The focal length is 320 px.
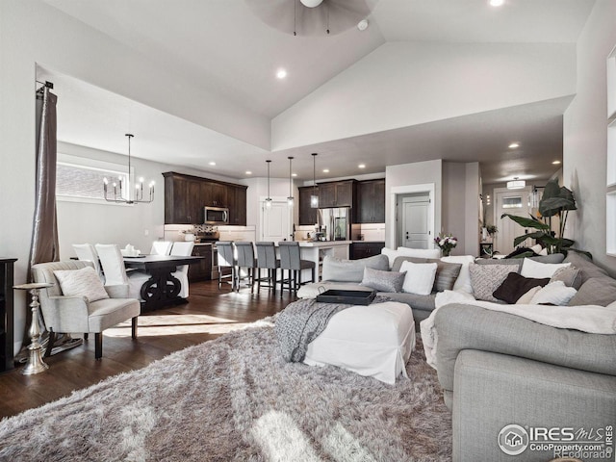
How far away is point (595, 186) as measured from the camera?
9.95 feet

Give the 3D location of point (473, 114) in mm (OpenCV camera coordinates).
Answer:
(2237, -1585, 4273)

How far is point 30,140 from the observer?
296 centimetres

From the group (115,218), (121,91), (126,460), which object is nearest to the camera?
(126,460)

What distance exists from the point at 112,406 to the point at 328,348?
1.53 m

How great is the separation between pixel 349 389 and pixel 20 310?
3.03m

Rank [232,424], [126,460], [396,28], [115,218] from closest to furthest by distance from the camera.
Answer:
[126,460] < [232,424] < [396,28] < [115,218]

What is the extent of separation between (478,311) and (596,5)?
3.58m

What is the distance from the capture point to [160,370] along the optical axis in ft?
8.39

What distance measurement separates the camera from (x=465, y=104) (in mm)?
4301

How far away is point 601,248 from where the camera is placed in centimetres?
290

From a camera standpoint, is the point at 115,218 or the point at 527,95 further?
the point at 115,218

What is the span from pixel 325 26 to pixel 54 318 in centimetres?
400

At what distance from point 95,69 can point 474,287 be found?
4.85 m

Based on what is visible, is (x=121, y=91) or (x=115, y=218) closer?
(x=121, y=91)

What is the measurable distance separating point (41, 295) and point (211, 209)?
5.25m

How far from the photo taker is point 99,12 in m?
3.35

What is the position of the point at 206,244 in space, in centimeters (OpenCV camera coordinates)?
(-246, 34, 763)

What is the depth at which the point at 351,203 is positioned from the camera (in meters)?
8.81

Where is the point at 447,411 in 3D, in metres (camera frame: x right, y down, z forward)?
(0.85, 1.11, 1.93)

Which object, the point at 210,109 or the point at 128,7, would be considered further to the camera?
the point at 210,109

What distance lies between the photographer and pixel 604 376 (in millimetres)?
1078

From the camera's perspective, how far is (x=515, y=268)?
3350 millimetres
